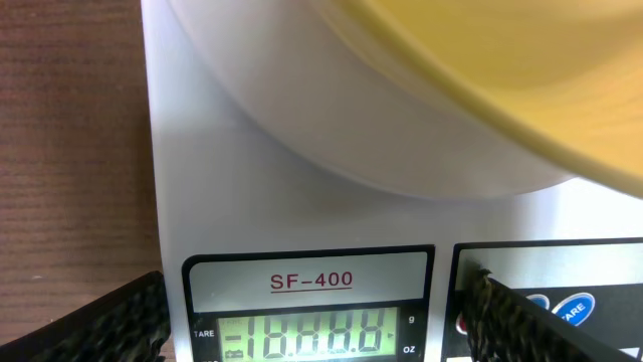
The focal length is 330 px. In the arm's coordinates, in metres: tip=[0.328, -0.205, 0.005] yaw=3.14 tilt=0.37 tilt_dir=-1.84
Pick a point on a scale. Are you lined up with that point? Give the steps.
Scale: at (275, 227)
Going straight down, the gripper lands at: (321, 296)
Gap right in the picture ~ -0.013 m
Gap up in the picture ~ 0.023 m
Picture right, in the arm's axes = (cos(yaw), sin(yaw)) = (cos(3.14), sin(3.14)) = (-1.000, 0.002)
Picture up, in the arm's axes = (-sin(yaw), cos(yaw)) = (-0.002, -1.000)
Move = gap right * picture right + gap up * picture up = -0.013 * (-1.000, 0.002) + 0.023 * (-0.002, -1.000) = (0.013, -0.023) m
New position = tip + move = (0.328, -0.205) + (0.013, -0.023) = (0.341, -0.228) m
Distance to move = sqrt(0.013**2 + (-0.023)**2) = 0.026 m
Lined up (within 0.02 m)? 0.026 >= 0.02, so no
